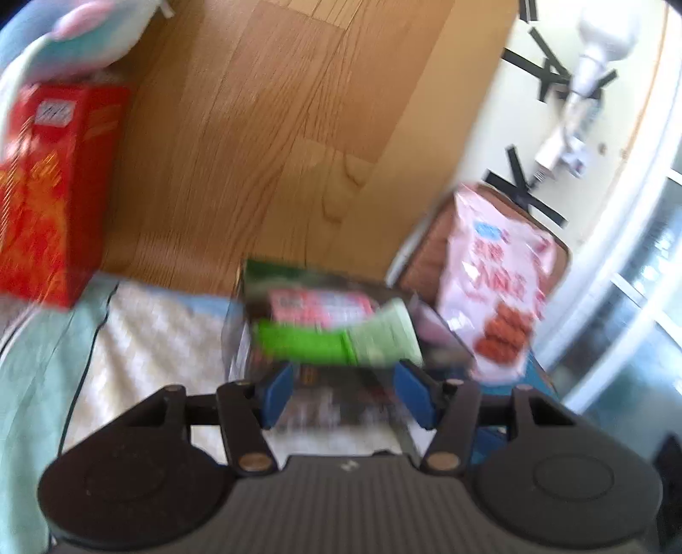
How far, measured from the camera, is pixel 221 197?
0.30 m

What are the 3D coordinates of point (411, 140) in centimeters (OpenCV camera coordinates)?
(6.7, -16.2, 30.7)

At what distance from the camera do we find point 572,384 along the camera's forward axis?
541 millimetres

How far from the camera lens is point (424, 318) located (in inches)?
12.65

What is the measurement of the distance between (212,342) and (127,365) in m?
0.09

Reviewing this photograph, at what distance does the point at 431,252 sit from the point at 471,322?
10.7 cm

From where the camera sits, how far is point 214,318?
11.80 inches

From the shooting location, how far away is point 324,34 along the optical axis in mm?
226

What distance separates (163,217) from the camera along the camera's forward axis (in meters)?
0.30

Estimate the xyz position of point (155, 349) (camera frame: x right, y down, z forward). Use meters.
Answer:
(-0.161, 0.048, 0.227)

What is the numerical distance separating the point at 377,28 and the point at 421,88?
80 millimetres

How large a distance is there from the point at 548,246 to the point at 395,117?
330mm

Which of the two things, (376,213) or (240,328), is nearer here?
(240,328)

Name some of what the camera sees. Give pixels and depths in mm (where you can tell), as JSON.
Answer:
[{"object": "red snack box", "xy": [47, 191]}, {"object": "pale checked sheet", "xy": [158, 341], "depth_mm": 235}, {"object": "wooden headboard", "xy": [277, 128], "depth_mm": 274}, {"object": "pink snack bag", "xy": [499, 289], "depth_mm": 359}, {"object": "dark snack box", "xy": [337, 405], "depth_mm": 223}]

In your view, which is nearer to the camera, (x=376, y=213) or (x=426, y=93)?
(x=426, y=93)

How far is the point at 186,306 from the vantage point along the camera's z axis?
28.8cm

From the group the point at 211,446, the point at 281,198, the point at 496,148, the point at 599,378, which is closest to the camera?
the point at 211,446

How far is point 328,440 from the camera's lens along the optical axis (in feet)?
0.78
